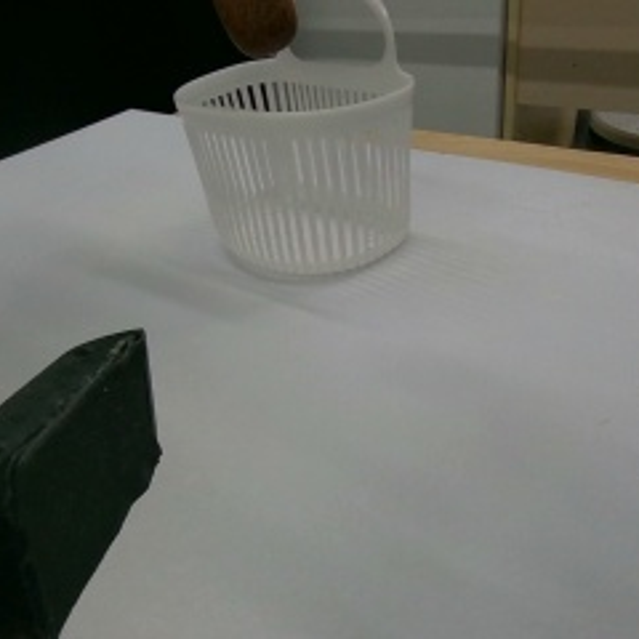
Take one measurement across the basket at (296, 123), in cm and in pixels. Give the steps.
Actual size: about 12.4 cm
Opposite edges: (205, 194), (411, 115)
Apparent size = sqrt((411 - 205)^2 + (194 - 115)^2) = 221 px
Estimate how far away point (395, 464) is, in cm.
21.8
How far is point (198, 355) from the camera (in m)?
0.284
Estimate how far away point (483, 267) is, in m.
0.323
